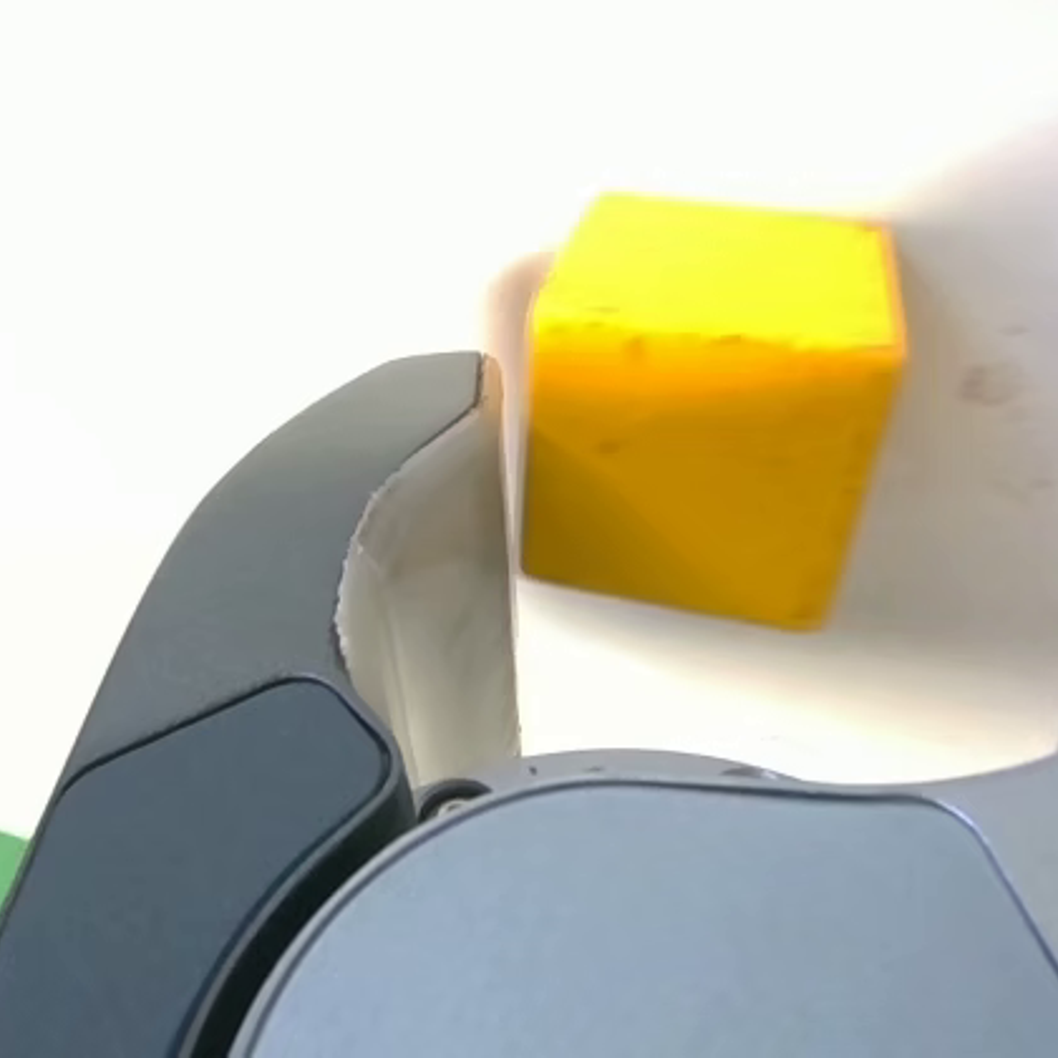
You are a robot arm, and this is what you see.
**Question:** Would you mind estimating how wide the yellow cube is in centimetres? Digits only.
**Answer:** 3.9

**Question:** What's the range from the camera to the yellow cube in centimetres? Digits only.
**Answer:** 10.6

